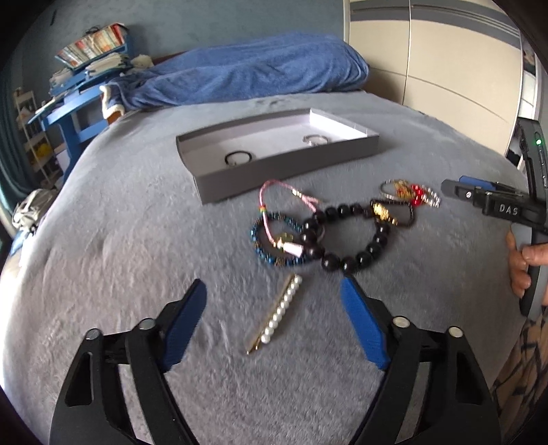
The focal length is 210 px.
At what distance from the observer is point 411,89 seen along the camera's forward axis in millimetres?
1062

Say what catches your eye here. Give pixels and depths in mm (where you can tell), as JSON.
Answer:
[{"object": "black bead bracelet", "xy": [346, 240]}, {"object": "grey shallow box", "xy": [301, 168], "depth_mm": 253}, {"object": "blue blanket", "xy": [247, 75], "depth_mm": 801}, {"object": "wardrobe", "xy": [438, 62]}, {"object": "black ring", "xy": [240, 158]}, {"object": "pink cord bracelet", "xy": [274, 192]}]

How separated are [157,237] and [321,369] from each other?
0.609 ft

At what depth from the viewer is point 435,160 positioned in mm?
316

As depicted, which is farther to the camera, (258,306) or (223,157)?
(223,157)

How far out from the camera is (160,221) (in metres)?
0.208

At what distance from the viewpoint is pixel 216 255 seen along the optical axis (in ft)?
0.568

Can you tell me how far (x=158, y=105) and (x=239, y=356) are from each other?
1.044 meters

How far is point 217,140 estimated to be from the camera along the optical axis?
0.356m

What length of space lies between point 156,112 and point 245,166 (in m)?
0.836

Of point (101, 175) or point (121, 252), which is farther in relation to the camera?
point (101, 175)

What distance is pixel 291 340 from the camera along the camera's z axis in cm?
11.9

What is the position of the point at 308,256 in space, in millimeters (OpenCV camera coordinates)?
(26, 24, 162)

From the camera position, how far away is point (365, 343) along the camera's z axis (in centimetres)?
7.1

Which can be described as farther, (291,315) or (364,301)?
(291,315)

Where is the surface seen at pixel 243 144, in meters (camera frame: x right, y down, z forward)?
(-0.054, -0.143, 0.346)

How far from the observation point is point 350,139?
0.262m

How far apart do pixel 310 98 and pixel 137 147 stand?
655 mm
